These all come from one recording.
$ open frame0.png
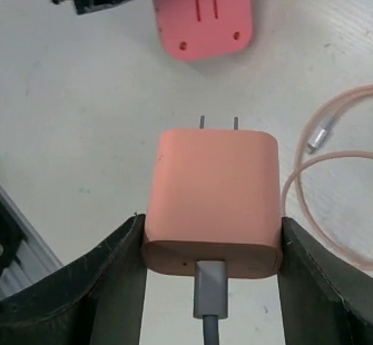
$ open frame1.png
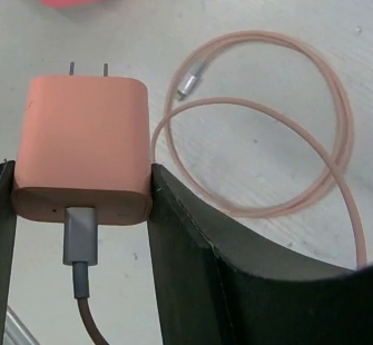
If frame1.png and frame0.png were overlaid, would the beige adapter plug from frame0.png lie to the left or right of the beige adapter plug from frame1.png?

Right.

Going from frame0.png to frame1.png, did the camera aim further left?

No.

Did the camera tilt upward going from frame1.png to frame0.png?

Yes.

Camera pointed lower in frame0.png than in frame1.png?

No.

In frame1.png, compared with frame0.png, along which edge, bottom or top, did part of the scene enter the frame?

Bottom.

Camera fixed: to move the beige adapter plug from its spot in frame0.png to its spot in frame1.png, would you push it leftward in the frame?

Yes.

